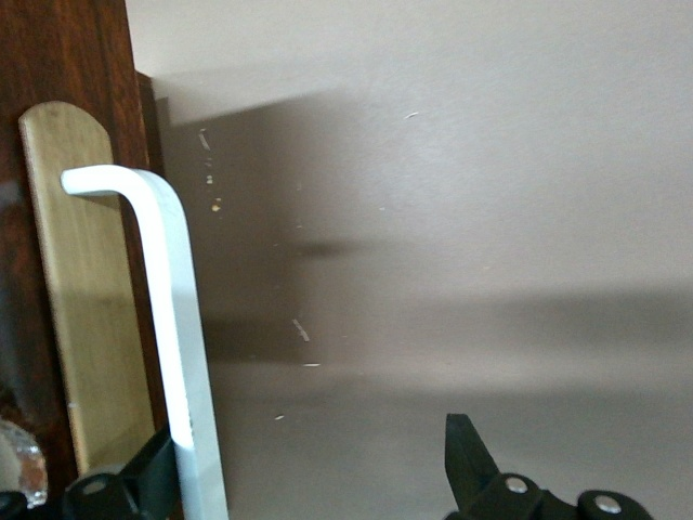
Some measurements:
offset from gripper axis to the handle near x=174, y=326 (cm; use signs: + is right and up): [-4, 5]
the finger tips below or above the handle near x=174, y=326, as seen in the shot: below
